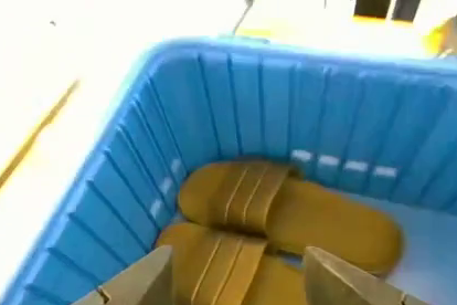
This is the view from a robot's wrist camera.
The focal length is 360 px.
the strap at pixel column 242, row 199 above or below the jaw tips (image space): above
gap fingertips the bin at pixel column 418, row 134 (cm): 28.7
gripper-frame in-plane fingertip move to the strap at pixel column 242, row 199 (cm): right 3.2; down 7.5
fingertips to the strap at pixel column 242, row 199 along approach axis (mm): 272
